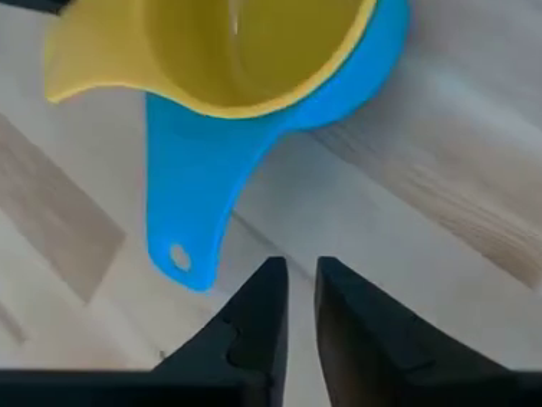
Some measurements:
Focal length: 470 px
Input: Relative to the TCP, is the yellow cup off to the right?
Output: no
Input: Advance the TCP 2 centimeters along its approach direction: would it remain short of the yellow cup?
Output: yes
